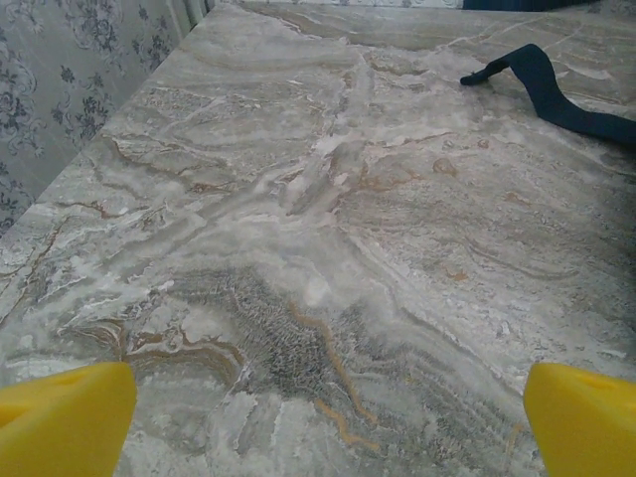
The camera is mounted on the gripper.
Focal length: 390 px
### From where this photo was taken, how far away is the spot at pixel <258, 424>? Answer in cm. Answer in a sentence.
I'd estimate 14.6 cm.

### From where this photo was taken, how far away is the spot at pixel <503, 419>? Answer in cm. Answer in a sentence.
I'd estimate 14.3 cm.

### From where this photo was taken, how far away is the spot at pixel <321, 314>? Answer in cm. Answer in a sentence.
I'd estimate 17.3 cm.

